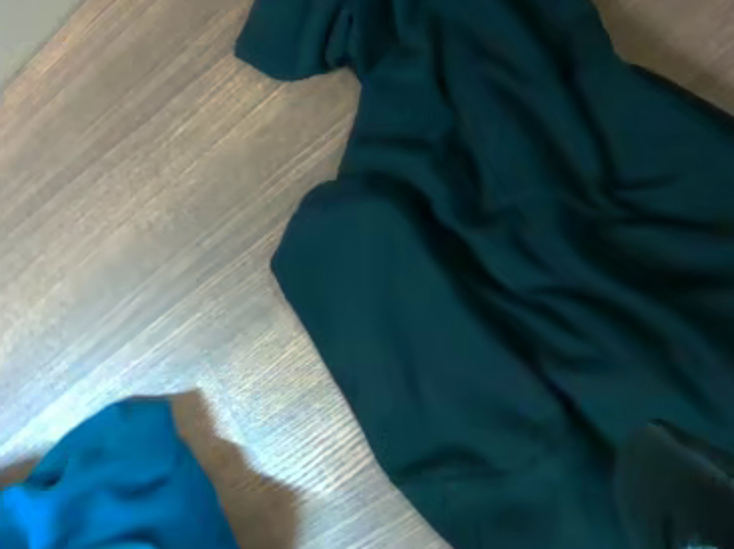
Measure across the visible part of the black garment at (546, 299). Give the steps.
Physical span ≈ 22.9 cm
Endpoints: (382, 462), (730, 118)
Span in pixels = √((730 − 382)² + (462 − 118)²) = 489 px
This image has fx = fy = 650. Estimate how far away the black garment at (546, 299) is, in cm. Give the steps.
Depth = focal length × physical span / span in pixels = 650 × 22.9 / 489 = 30.4 cm
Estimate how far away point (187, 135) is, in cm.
43.1
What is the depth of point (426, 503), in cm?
31.3
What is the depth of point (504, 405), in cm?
29.4
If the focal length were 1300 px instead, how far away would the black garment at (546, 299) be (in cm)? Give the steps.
Depth = focal length × physical span / span in pixels = 1300 × 22.9 / 489 = 60.9 cm
